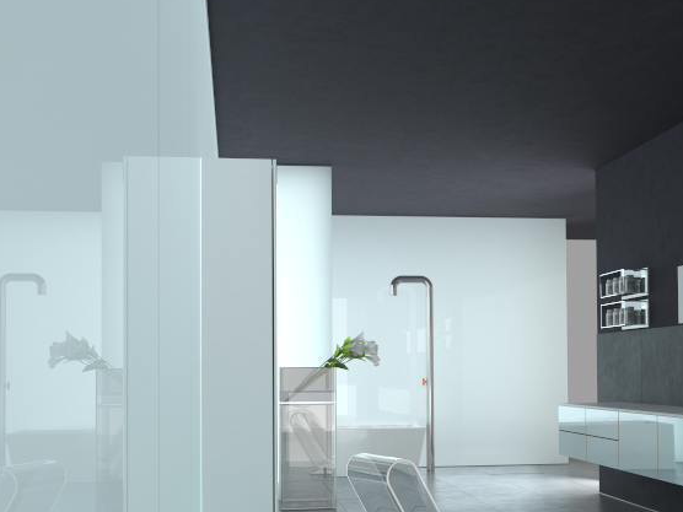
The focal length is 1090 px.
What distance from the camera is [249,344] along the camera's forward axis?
5.76 meters

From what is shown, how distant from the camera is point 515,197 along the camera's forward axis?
580 inches

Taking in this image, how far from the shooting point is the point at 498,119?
1025 cm

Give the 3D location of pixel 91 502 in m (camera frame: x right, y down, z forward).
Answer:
(-0.31, 0.30, 1.34)

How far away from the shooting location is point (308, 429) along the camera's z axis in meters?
11.4

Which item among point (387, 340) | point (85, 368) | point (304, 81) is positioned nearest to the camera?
point (85, 368)

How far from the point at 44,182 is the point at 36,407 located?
8.4 inches

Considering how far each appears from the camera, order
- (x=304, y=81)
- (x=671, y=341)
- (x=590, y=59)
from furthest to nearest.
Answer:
(x=671, y=341) > (x=304, y=81) > (x=590, y=59)

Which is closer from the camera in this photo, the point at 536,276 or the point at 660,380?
the point at 660,380

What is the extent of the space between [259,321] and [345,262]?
10.5 meters

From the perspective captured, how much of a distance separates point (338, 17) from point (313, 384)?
16.4 feet

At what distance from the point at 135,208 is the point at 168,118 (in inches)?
42.6

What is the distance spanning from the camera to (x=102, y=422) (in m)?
1.46

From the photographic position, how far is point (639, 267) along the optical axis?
11308mm

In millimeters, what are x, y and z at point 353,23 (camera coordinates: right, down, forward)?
(85, -1559, 7499)

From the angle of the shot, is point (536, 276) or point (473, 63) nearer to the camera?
point (473, 63)

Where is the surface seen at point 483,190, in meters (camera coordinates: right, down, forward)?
(1.86, -0.85, 14.24)

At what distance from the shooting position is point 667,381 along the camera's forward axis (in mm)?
10432

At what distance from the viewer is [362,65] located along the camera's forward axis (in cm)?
849

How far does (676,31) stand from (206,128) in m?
3.30

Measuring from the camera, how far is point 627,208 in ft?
38.5

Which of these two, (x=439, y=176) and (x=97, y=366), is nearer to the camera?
(x=97, y=366)

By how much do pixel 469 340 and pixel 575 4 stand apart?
973cm
